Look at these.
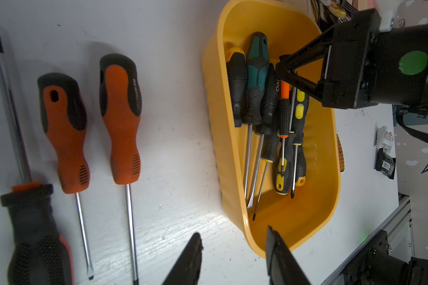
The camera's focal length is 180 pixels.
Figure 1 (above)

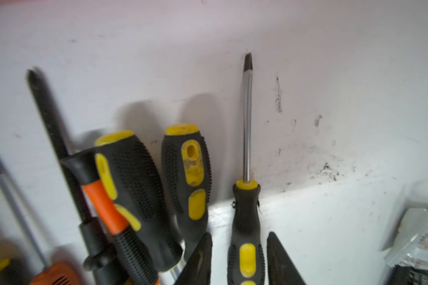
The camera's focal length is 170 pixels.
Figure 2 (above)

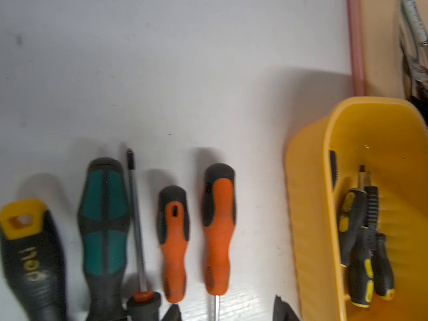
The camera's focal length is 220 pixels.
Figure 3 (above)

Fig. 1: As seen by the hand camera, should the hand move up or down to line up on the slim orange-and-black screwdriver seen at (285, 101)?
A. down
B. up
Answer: B. up
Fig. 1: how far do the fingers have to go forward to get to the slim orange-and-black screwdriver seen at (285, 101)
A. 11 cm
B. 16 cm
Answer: B. 16 cm
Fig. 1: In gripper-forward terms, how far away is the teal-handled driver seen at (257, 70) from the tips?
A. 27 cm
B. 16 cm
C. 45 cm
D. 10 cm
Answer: B. 16 cm
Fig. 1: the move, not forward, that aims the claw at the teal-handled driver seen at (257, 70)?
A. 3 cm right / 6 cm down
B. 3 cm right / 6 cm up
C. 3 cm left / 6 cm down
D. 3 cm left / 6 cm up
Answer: B. 3 cm right / 6 cm up
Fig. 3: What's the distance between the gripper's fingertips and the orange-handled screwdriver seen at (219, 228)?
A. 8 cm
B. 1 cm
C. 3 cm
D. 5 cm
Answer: A. 8 cm
